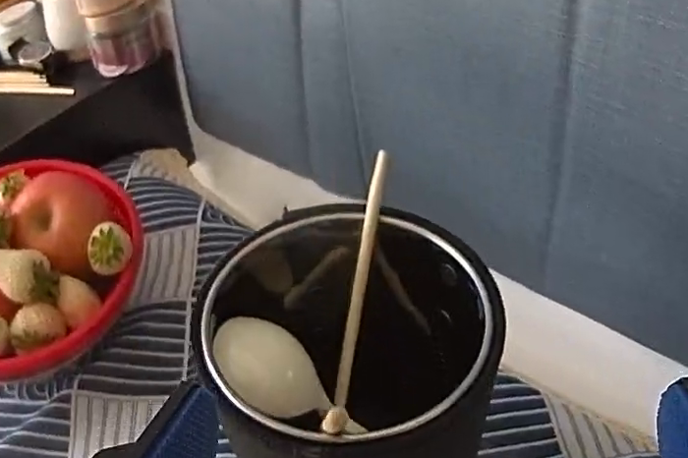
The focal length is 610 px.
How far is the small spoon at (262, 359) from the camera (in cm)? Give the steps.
Physical size: about 4.1 cm
Opposite edges: (237, 316), (295, 416)
Size in the image = sqrt((295 - 237)^2 + (416 - 316)^2) = 116 px
Distance from the camera = focal length * physical size / size in the image = 610 * 4.1 / 116 = 21.6 cm
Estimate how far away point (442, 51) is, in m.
0.337
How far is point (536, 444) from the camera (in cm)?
32.9
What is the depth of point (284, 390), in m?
0.206
